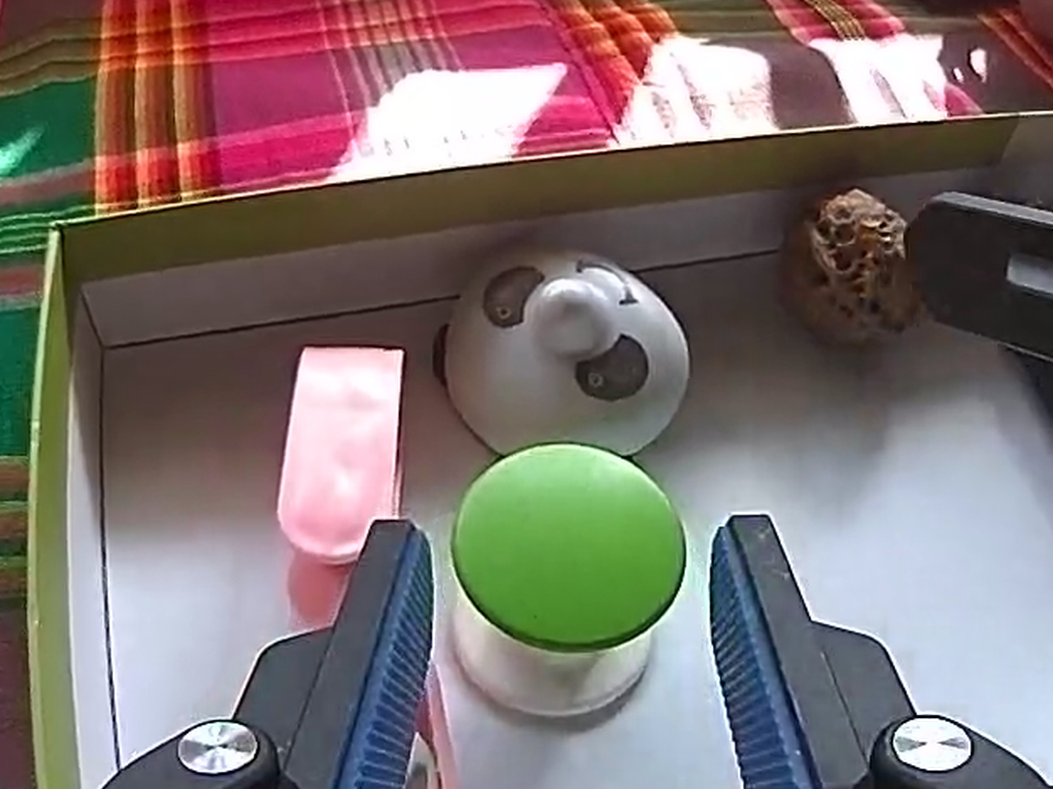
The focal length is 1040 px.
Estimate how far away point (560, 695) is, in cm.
15.5
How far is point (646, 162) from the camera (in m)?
0.196
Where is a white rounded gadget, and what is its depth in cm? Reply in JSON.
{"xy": [562, 344], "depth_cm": 17.8}
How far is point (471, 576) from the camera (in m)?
0.138
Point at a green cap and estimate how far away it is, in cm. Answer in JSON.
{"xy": [571, 549], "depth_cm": 14.2}
